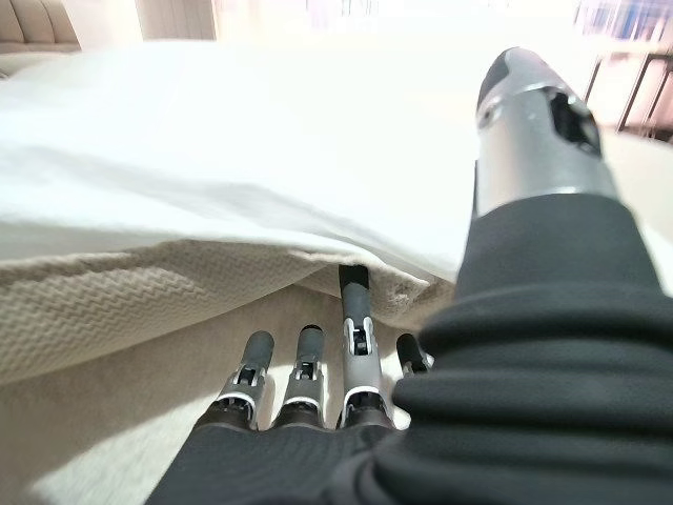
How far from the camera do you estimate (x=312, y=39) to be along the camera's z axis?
2235 mm

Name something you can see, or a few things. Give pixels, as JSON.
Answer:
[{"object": "beige woven cover", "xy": [127, 305]}]
